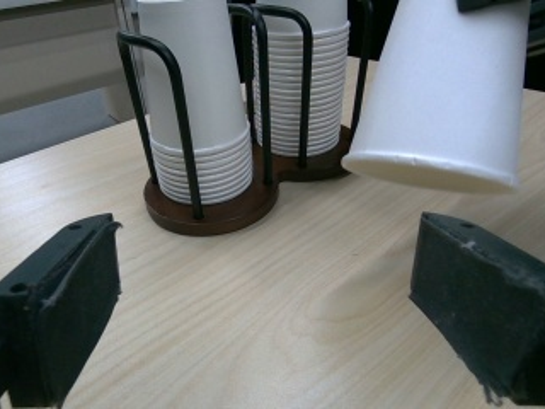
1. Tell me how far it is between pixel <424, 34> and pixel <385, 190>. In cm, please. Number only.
15.5
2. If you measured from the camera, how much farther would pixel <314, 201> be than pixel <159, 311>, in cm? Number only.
8.7
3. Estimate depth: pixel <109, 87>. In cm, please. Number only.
181.5
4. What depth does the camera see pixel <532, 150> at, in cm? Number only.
35.5
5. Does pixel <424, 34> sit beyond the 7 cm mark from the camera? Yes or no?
Yes.
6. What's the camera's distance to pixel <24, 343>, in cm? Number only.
5.7
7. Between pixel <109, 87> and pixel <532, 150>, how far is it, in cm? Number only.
188.8
